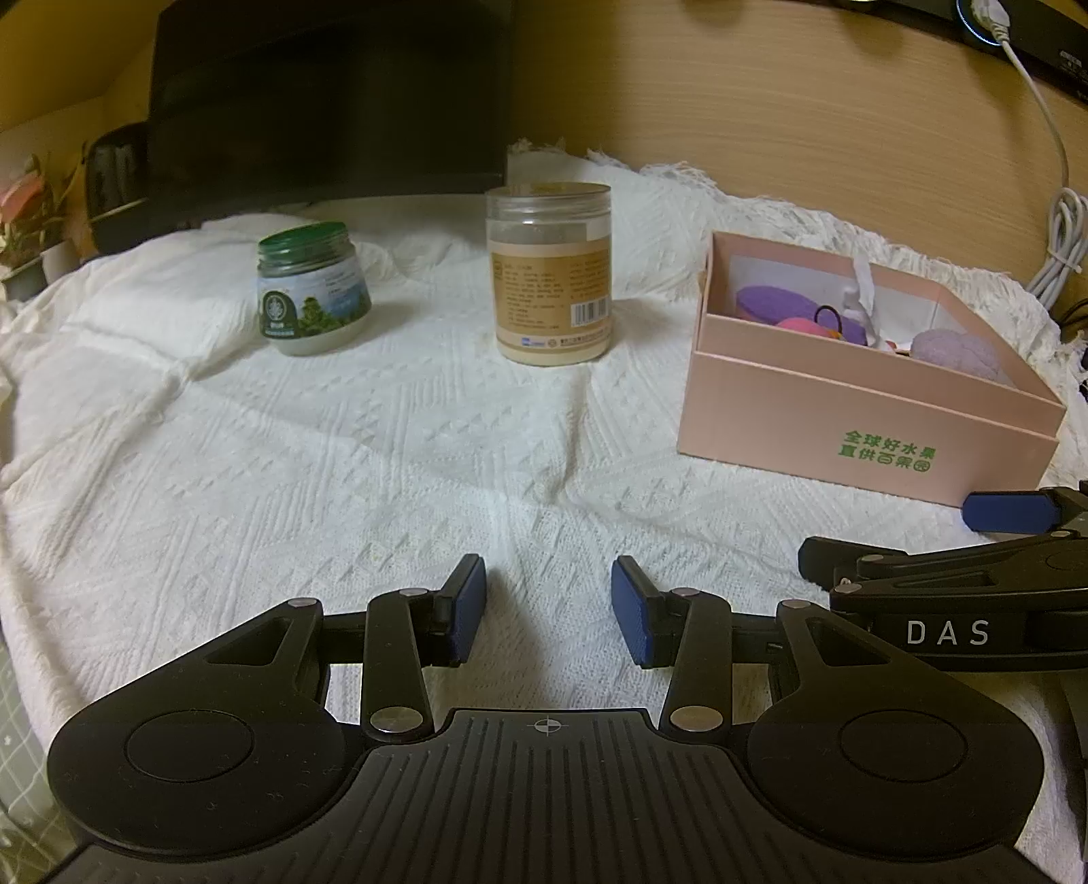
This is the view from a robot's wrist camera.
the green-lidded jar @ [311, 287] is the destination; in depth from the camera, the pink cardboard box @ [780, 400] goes farther
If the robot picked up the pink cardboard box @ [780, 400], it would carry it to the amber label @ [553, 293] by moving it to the left in the frame.
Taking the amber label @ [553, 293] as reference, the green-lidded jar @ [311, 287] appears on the left side in the photo.
